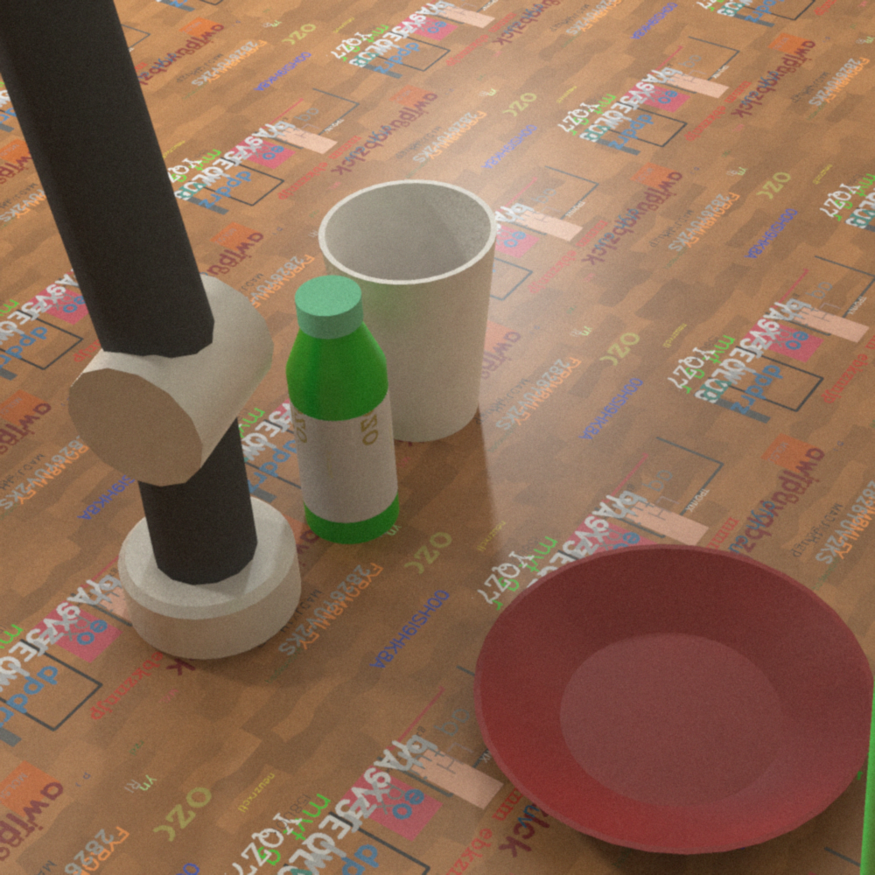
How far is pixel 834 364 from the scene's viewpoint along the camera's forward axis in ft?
3.175

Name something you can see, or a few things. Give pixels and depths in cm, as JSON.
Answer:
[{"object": "cup", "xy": [424, 311], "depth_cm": 86.8}, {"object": "plate", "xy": [675, 698], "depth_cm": 79.8}]

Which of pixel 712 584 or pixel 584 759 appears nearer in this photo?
pixel 584 759

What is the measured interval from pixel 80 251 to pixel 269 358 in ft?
0.365

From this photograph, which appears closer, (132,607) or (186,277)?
(186,277)

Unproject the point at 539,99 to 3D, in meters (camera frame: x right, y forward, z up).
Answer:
(0.066, 1.180, 0.220)

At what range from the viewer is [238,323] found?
76.4cm

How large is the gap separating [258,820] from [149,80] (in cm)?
62.1

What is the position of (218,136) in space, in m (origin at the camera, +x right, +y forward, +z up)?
(-0.141, 1.166, 0.194)

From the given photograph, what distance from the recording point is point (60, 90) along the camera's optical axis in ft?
2.160

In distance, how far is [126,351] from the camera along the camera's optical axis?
0.734 metres

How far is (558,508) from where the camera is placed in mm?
896

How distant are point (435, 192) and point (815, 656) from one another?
30.2 centimetres

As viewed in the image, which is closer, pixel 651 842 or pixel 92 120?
pixel 92 120

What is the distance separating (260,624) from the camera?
0.826 m

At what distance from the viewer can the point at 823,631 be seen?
80.2 cm

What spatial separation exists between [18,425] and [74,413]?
0.220 meters

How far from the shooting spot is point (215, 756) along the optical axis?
0.792m
